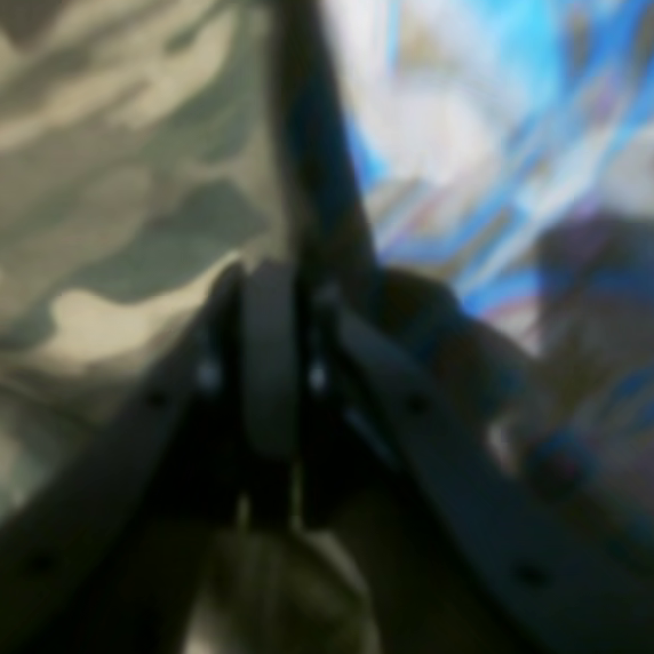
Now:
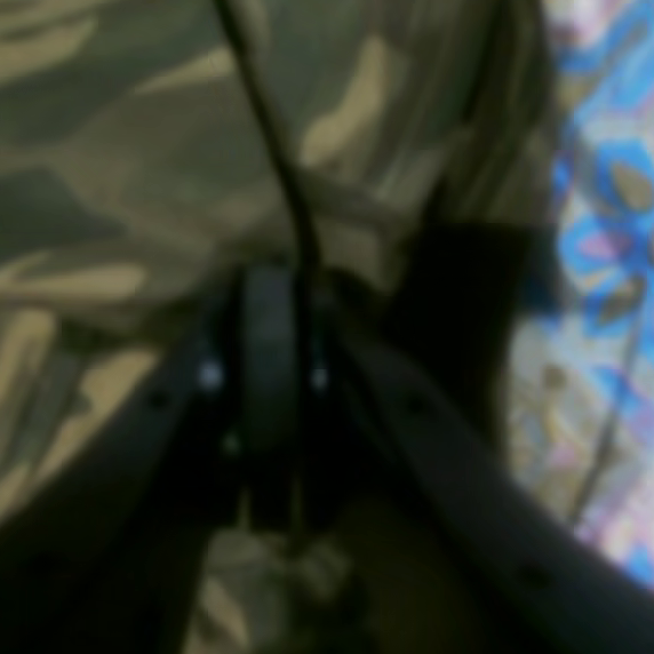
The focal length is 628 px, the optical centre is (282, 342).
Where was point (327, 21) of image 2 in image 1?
out of view
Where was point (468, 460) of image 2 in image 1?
on the gripper
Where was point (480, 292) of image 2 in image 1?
out of view
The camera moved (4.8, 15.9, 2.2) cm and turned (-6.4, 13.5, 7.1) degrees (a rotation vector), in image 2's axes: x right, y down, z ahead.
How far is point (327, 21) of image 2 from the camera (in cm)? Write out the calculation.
Same point in image 1: out of view, so can't triangulate
Estimated depth ≈ 14.4 cm
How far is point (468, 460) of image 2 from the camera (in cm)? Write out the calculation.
Same point in image 1: it moves with the camera, so can't triangulate
Estimated depth ≈ 7.3 cm
